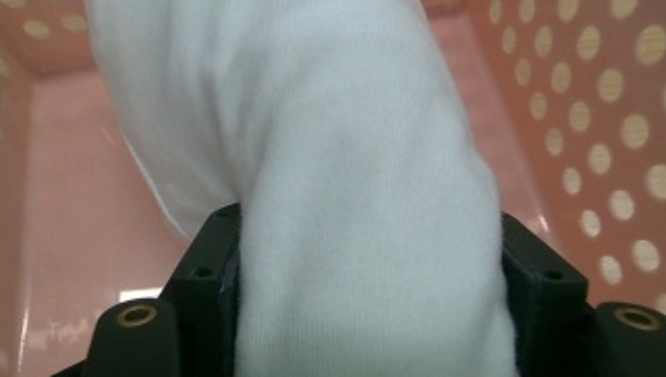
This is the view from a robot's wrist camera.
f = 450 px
how far away is the pink basket at (627, 117) from the camera in this shot
Measure in cm. Return JSON.
Answer: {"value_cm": 12.3}
Please tell me the depth of the white cloth at (337, 168) as seen from the camera. Measure in cm. Return JSON.
Answer: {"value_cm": 7.2}
Going by depth from the camera, is the surface at (642, 164) the nearer one relative to the surface at (268, 25)? Return JSON.
Answer: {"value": false}
please estimate depth for the surface at (243, 253)
Measure in cm. Return JSON.
Answer: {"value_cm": 7.6}
